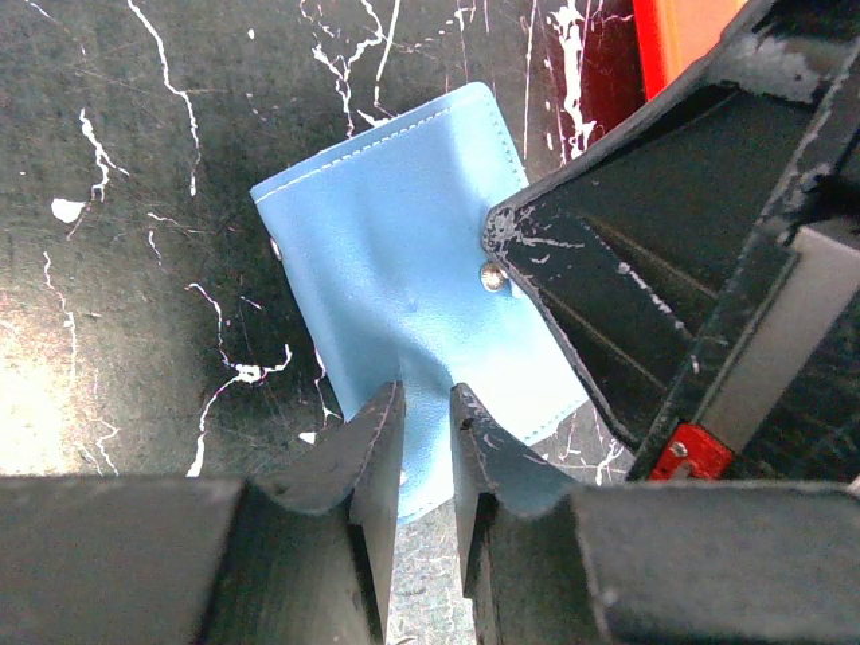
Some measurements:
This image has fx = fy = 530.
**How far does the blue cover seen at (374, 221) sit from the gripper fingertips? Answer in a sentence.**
The straight-line distance between the gripper tips and the blue cover is 0.050 metres.

